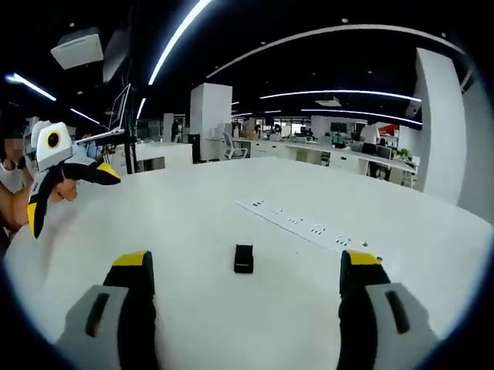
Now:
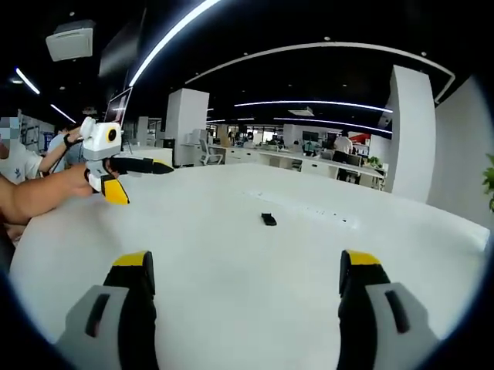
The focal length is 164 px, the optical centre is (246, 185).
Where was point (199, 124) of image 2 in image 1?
[224, 118]
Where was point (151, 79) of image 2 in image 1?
[170, 76]
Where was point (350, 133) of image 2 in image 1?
[378, 124]
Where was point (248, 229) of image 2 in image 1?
[196, 275]
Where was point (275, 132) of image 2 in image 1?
[303, 123]
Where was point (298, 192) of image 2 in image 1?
[315, 198]
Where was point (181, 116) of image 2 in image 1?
[204, 110]
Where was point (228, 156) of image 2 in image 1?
[253, 150]
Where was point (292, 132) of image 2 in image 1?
[321, 124]
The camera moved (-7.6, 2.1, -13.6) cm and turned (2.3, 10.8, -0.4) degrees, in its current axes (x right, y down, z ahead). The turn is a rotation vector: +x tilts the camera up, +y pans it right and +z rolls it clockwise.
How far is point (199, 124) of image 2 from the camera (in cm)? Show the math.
Same point in image 1: (224, 118)
Lens distortion: too large to triangulate
Depth ≈ 478.6 cm
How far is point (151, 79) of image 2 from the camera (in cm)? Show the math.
Same point in image 1: (170, 76)
Lens distortion: too large to triangulate
Depth ≈ 333.8 cm
